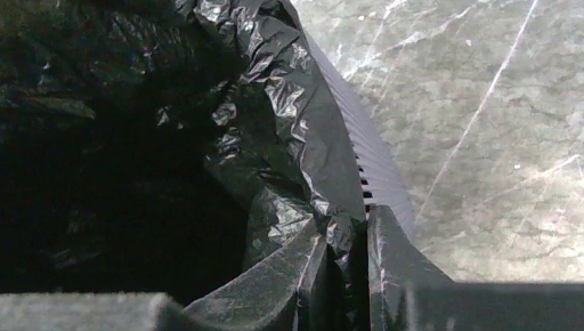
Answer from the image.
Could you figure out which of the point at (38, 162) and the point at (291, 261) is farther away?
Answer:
the point at (38, 162)
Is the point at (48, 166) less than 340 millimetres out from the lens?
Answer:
yes
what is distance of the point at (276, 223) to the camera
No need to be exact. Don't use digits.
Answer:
one hundred sixty-nine millimetres
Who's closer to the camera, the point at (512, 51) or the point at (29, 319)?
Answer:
the point at (29, 319)
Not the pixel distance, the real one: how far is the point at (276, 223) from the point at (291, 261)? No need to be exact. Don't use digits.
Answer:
seventy millimetres
